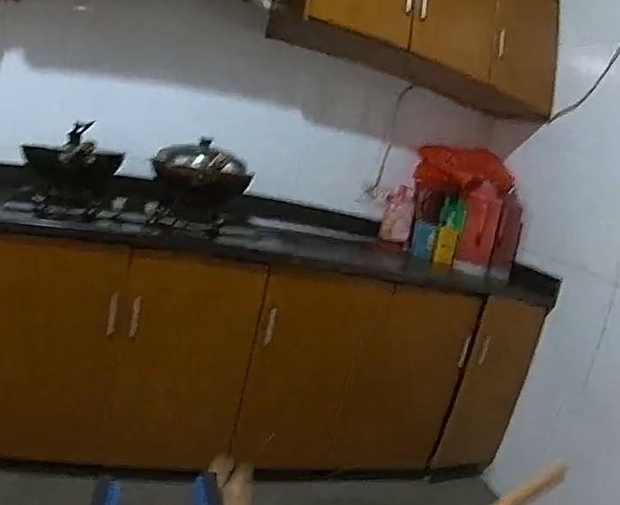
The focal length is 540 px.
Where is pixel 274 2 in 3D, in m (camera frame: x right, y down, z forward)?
(-0.074, -0.925, 1.854)

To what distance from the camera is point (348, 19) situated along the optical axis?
1646 mm

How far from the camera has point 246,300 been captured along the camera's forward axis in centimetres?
147.3

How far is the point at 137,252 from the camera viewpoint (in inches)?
52.20

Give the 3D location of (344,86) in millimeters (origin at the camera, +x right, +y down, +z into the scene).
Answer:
(163, -653, 2077)

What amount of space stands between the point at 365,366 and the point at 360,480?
0.465 m

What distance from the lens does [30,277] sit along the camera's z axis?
1221 millimetres

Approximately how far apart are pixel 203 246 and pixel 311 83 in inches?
36.98

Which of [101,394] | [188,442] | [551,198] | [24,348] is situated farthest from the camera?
[551,198]

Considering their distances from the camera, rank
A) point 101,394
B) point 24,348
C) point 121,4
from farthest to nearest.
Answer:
1. point 121,4
2. point 101,394
3. point 24,348

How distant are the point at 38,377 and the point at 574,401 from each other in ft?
5.938

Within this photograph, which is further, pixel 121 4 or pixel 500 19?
pixel 500 19

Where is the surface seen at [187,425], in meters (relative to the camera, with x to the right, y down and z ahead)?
(-0.349, 0.504, 1.490)

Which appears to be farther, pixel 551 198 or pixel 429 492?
pixel 551 198

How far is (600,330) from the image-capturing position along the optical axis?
1748 mm

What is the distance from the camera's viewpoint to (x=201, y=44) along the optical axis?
1.832m

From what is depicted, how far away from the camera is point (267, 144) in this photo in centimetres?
199.2

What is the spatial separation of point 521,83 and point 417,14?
1.737 ft

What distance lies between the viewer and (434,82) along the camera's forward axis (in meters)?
2.079

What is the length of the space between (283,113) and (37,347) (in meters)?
1.227

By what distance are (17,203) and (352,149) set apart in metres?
1.274

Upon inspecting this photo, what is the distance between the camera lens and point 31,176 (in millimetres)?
1656
